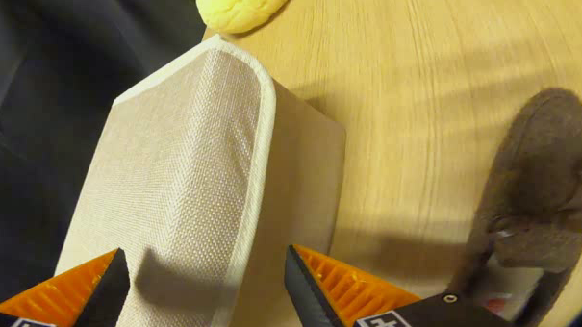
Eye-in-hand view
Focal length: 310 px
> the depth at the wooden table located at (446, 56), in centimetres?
27.2 cm.
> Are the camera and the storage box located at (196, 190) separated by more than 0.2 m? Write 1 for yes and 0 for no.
0
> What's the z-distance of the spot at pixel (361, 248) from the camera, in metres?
0.279 m.
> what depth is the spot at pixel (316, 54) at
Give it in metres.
0.393 m.
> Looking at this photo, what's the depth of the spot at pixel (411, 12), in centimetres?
30.9 cm.
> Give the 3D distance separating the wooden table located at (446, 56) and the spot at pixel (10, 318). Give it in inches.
14.4 in.
